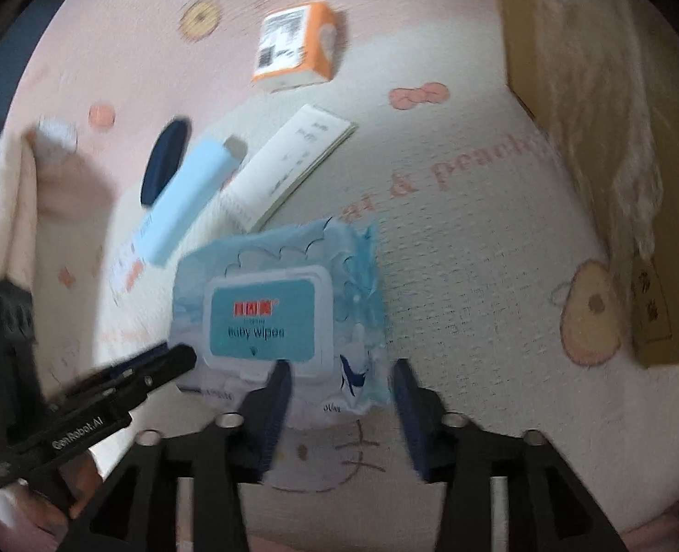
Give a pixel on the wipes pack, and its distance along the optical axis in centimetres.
273,313, 14 cm
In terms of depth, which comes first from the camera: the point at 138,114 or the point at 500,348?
The point at 500,348.
